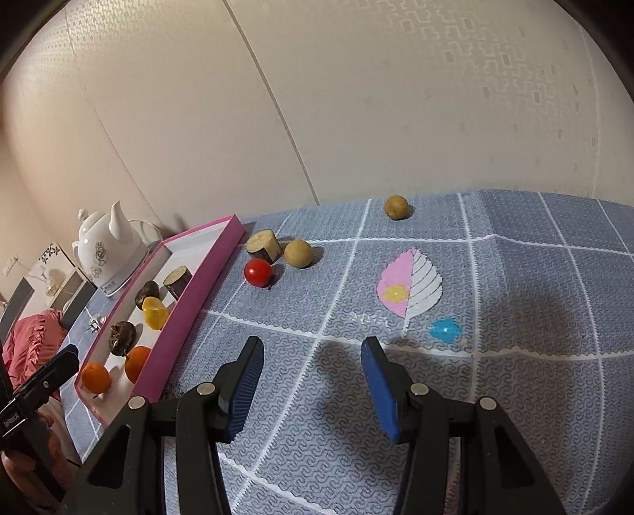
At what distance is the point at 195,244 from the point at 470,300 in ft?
1.249

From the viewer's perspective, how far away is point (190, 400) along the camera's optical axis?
6.6 cm

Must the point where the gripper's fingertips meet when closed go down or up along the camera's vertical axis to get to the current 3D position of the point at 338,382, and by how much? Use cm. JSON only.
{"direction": "down", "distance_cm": 2.8}

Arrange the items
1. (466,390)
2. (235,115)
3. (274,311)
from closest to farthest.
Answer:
(466,390) < (274,311) < (235,115)

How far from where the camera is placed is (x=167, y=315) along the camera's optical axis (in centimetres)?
23.5

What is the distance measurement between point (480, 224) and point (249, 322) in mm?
226

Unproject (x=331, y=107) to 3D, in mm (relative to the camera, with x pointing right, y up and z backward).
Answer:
(21, 182, -217)

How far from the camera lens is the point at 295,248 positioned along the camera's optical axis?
0.217 m

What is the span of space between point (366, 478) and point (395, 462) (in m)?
0.017

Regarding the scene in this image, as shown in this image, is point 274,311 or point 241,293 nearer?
point 274,311

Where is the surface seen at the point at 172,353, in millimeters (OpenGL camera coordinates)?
(-132, -73, -195)

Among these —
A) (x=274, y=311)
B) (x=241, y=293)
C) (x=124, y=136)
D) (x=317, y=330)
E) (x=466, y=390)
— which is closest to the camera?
(x=466, y=390)

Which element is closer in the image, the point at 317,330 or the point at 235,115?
the point at 317,330

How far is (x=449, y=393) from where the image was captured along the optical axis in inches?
4.19

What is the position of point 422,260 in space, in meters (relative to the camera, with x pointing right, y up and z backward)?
(0.088, 0.013, -0.182)

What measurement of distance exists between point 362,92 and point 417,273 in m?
0.188

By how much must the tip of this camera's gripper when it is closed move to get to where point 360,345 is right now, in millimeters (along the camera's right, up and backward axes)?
(30, -8, -22)

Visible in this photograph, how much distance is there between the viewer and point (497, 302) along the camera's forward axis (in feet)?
0.422

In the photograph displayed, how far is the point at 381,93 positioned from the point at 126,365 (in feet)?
1.176

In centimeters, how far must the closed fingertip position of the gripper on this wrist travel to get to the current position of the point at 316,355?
3.3

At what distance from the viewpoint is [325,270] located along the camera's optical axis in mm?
216

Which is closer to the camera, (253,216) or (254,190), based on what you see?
(254,190)

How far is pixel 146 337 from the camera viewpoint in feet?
0.792

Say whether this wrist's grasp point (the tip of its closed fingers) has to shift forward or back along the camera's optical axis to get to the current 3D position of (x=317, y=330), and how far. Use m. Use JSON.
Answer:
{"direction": "forward", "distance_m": 0.043}

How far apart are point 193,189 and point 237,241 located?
165 mm

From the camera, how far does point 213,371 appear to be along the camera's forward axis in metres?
0.175

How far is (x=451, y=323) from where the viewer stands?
135 mm
